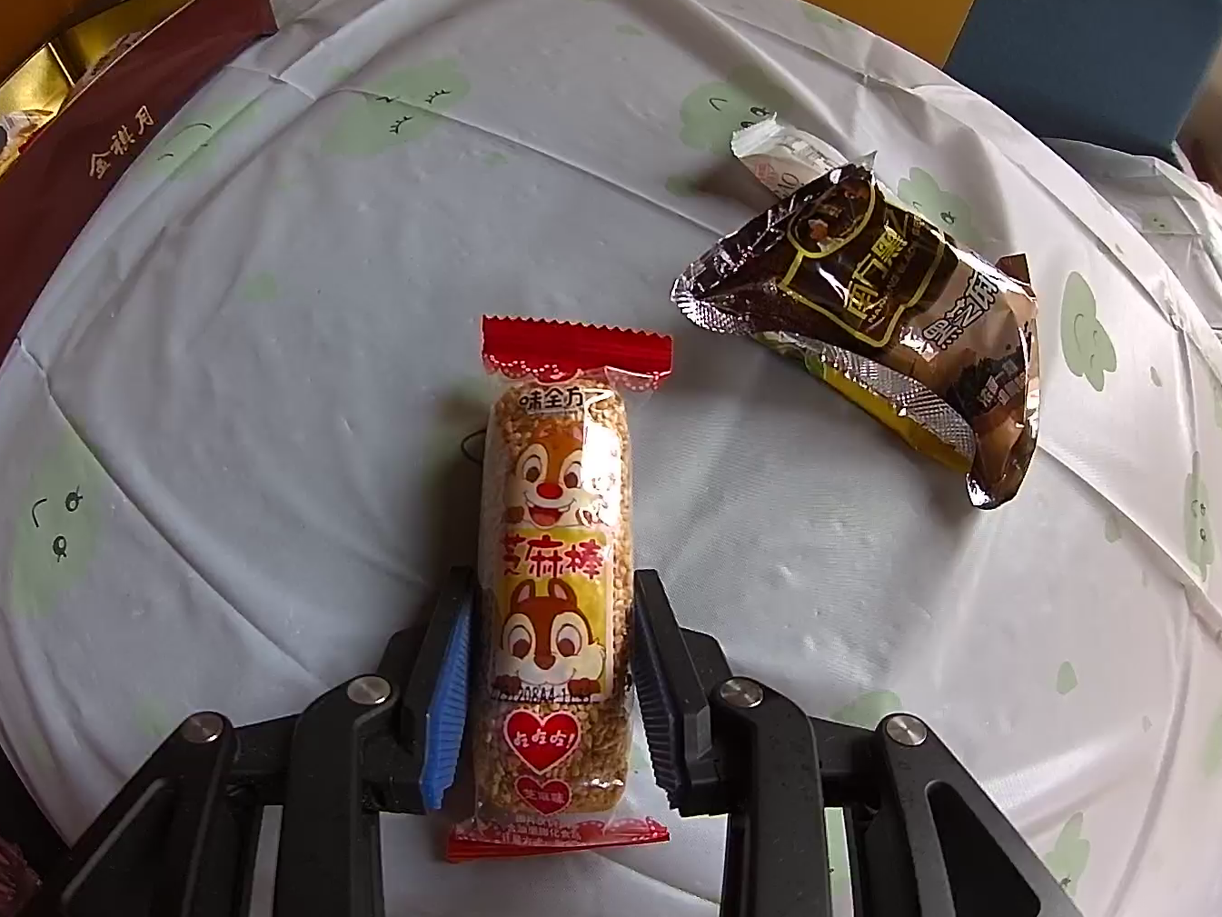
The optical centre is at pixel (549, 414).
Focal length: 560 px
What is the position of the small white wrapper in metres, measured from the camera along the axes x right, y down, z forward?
(0.081, -0.094, 0.159)
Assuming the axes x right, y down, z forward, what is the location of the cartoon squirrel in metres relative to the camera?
(0.000, 0.037, 0.096)
